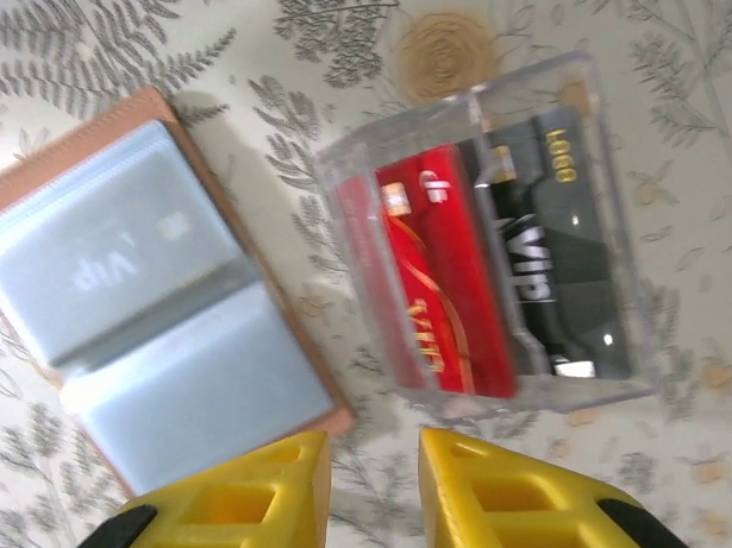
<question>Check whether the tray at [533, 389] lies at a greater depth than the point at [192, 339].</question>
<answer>No.</answer>
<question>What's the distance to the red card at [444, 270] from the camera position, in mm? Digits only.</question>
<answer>156</answer>
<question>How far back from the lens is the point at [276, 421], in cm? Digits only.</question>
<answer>19.5</answer>
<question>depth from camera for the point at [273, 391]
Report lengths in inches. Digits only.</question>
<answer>7.6</answer>
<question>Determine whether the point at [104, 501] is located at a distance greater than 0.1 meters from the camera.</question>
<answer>Yes.</answer>
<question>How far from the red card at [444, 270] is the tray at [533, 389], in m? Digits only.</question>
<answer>0.048</answer>
